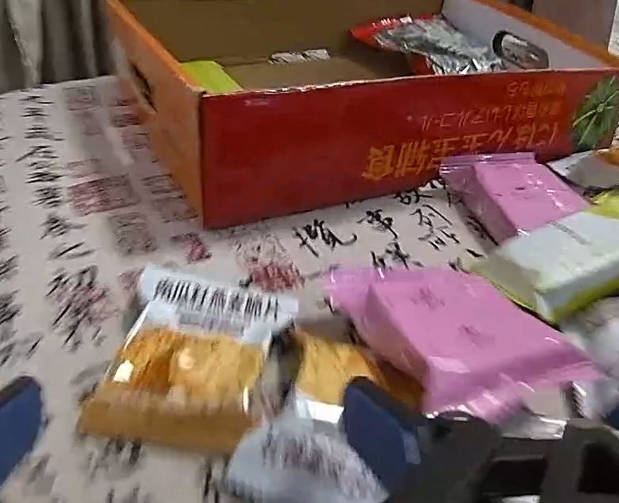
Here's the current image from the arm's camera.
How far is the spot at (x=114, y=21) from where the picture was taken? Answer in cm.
36.8

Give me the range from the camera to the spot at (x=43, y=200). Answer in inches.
11.5

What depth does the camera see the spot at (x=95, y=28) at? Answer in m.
1.092

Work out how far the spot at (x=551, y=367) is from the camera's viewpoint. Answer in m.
0.197

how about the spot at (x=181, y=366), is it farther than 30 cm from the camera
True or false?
False.

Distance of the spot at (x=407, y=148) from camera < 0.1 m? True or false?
False.

